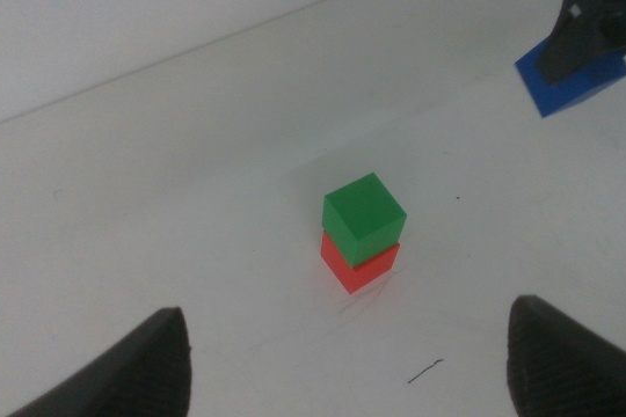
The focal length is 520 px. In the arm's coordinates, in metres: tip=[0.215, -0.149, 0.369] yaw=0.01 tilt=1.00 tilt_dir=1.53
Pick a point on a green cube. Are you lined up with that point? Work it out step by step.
Green cube: pixel (365, 214)
Where the gripper would land if lowered vertically: below the image
Offset right in the image ~ 0.033 m
Offset up in the image ~ 0.191 m
Image right, in the arm's axes = (cos(yaw), sin(yaw)) = (cos(0.01), sin(0.01)) = (1.000, 0.010)
Image up, in the arm's axes = (-sin(yaw), cos(yaw)) = (-0.010, 1.000)
Move = offset right * image right + offset up * image up = 0.033 * (1.000, 0.010) + 0.191 * (-0.010, 1.000) = (0.031, 0.191) m
Target = tip + move = (0.215, -0.149) + (0.031, 0.191) = (0.246, 0.042) m
Distance to move = sqrt(0.031**2 + 0.191**2) = 0.193 m
Lined up (within 0.02 m)? 0.193 >= 0.02, so no
